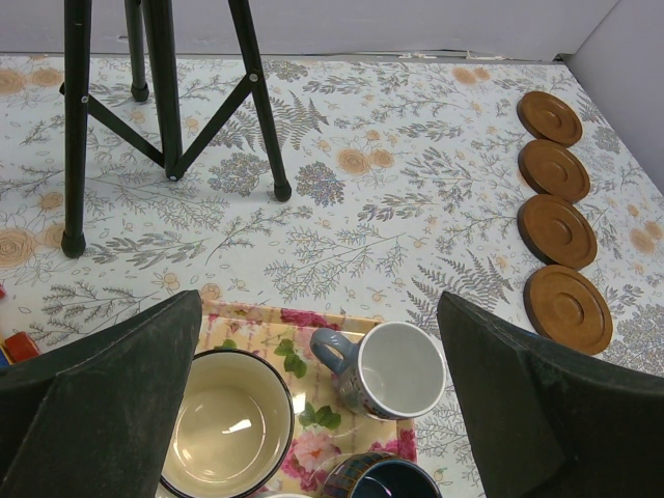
**Operator question: is the light blue cup on the right of the gripper? Yes or no?**
yes

**How far ahead of the fingertips, along the gripper's axis, is the light blue cup?**
0.060 m

**0.4 m forward along the gripper axis — would that still leave it short of the coaster at pixel (565, 306)? Yes or no?**
no

**How far is the floral tray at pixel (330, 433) from my fingertips?**
0.232 m

